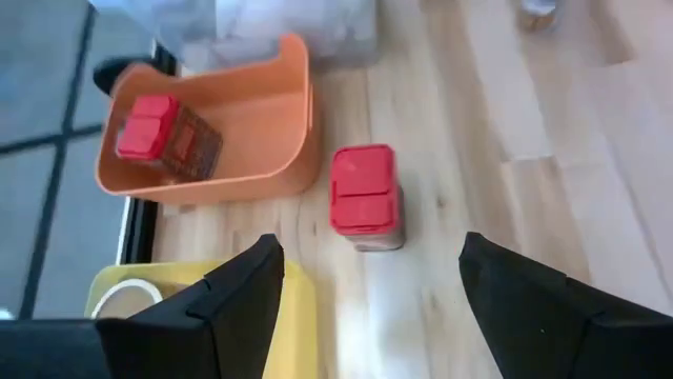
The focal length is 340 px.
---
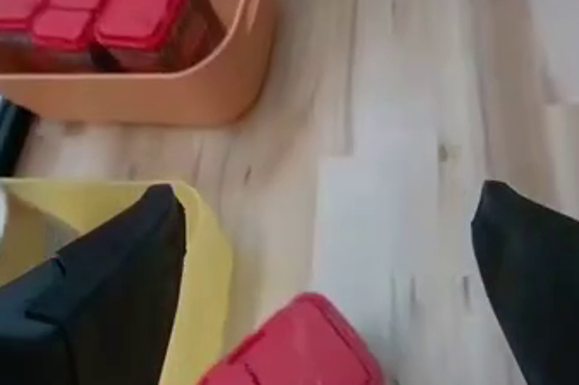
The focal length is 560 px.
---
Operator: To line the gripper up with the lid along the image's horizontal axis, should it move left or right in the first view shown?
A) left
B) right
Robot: A
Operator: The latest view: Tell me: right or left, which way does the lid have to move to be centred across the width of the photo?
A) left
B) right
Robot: B
